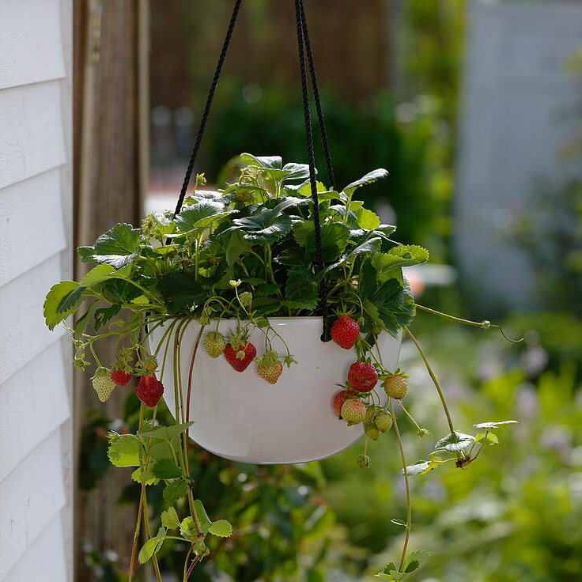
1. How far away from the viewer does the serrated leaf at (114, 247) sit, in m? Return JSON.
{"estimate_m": 1.363}
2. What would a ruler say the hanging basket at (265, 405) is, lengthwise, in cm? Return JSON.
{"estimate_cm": 23.0}
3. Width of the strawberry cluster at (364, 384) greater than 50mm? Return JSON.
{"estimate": true}
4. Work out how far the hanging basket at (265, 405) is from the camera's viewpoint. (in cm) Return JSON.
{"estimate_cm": 138.5}
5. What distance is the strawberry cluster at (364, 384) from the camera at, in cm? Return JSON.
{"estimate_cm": 138.1}
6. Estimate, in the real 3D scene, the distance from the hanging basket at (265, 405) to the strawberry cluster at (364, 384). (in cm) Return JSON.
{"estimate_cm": 9.9}
